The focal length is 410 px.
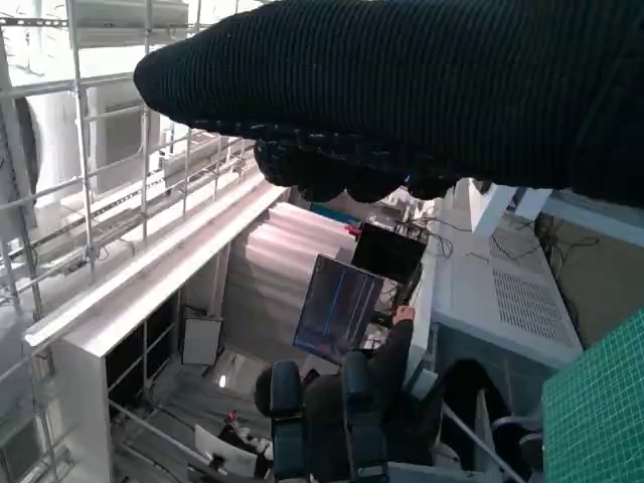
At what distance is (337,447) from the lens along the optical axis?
1357mm

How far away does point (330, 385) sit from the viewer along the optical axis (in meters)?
1.430

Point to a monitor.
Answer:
(338, 301)
